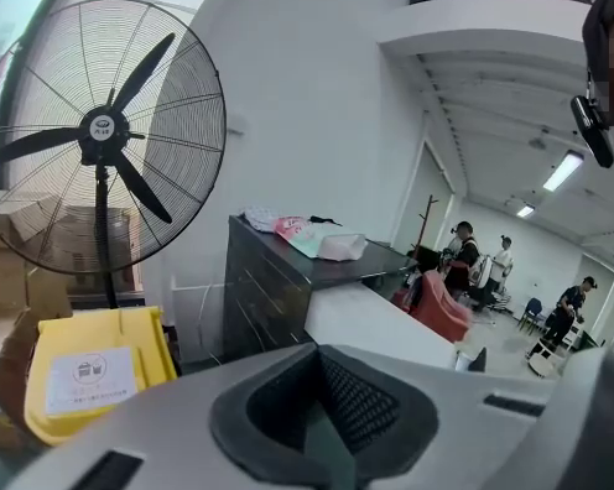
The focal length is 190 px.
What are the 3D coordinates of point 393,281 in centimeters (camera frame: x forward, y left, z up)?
(52.1, -25.8, -10.9)

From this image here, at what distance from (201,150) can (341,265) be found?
0.576 m

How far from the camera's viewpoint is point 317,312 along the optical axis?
345mm

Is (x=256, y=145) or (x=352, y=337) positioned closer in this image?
(x=352, y=337)

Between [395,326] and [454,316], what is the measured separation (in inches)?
80.71

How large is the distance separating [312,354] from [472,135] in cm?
349.3

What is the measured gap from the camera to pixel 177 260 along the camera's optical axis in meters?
0.809

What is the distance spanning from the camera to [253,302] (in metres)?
0.507

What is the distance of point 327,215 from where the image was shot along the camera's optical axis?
4.426 feet

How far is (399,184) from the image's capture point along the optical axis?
6.184 feet

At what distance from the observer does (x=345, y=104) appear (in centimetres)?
108.7

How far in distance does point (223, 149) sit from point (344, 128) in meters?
0.913

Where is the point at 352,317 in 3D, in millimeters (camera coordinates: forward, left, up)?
(321, -82, -133)

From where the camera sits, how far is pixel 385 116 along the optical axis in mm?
1369

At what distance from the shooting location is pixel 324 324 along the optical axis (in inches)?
13.19

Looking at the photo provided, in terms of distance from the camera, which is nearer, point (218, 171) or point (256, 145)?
point (218, 171)

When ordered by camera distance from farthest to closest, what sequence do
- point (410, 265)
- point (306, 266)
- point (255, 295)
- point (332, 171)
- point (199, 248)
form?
point (332, 171)
point (199, 248)
point (410, 265)
point (255, 295)
point (306, 266)

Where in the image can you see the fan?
(94, 128)
